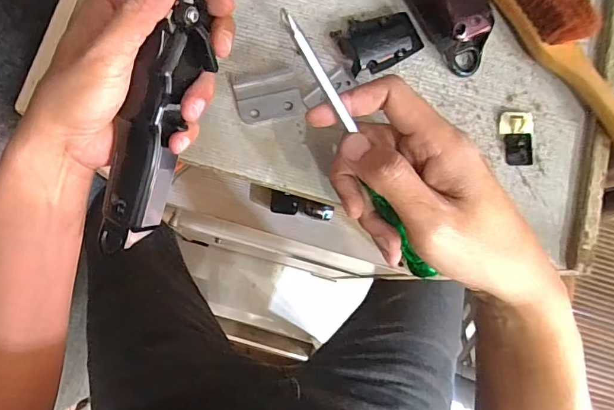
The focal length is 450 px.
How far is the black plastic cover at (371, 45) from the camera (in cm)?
32.0
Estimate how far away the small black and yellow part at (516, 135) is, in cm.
31.2
